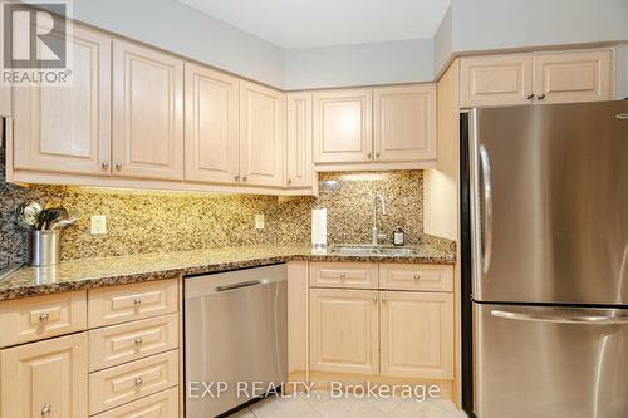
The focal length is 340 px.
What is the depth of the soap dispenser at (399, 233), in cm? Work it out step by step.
Edge pixels: (399, 220), (399, 246)
Physical span ≈ 20.5 cm
Span in the image = 246 − 220 = 26 px
Depth = focal length × physical span / span in the image = 340 × 20.5 / 26 = 268.1 cm
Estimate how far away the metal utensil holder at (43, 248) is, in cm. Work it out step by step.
Edge pixels: (45, 229), (45, 267)
Physical span ≈ 18.8 cm
Span in the image = 267 − 229 = 38 px
Depth = focal length × physical span / span in the image = 340 × 18.8 / 38 = 168.2 cm
